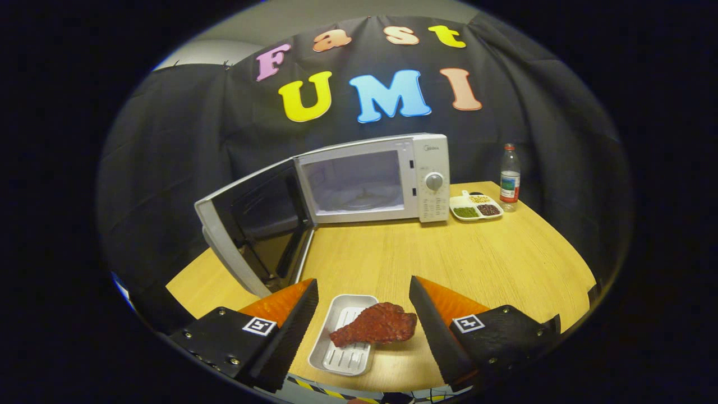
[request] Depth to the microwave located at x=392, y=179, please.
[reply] 42.8 centimeters
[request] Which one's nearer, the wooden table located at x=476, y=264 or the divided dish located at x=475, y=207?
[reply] The wooden table
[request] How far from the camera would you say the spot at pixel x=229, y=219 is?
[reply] 16.4 centimeters
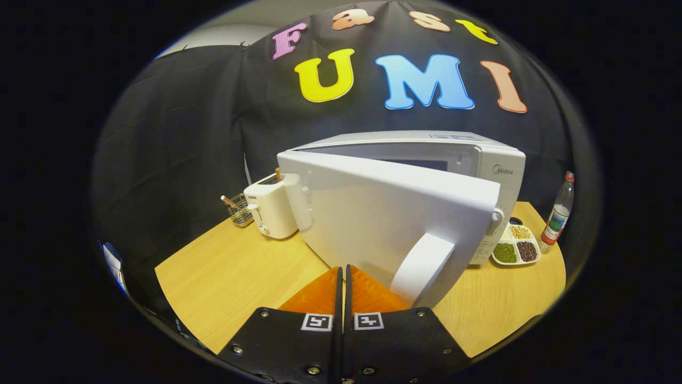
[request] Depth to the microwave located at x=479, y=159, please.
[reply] 14.6 centimeters
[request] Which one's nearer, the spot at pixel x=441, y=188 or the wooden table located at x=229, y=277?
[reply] The spot at pixel x=441, y=188
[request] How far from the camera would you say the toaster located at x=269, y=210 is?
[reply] 38.2 centimeters
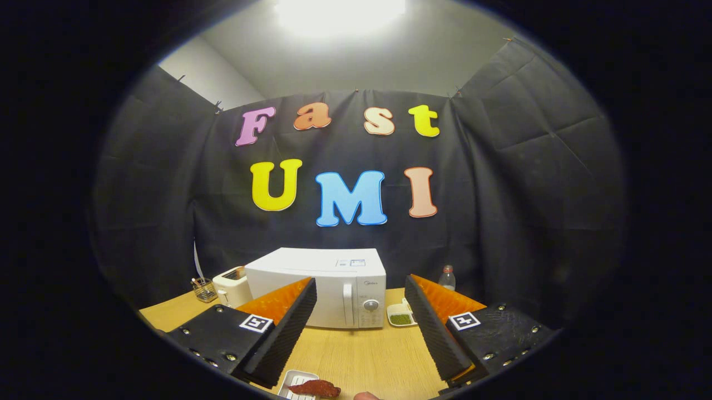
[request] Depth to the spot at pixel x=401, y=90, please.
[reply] 95.7 centimeters
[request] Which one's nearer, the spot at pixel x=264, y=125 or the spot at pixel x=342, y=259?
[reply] The spot at pixel x=342, y=259
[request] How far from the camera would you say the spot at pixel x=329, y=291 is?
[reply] 39.6 centimeters
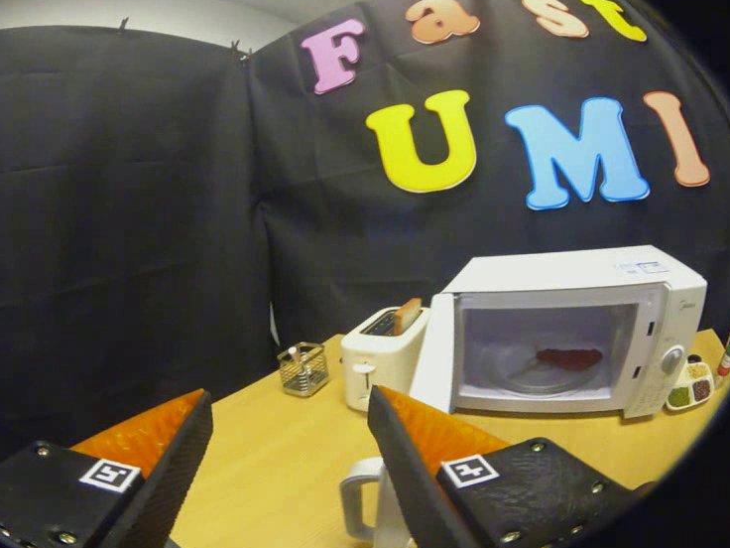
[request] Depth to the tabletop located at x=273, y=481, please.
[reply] 34.4 centimeters
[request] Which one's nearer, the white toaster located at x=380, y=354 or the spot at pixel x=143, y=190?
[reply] The white toaster located at x=380, y=354
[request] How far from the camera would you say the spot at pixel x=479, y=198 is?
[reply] 78.2 centimeters
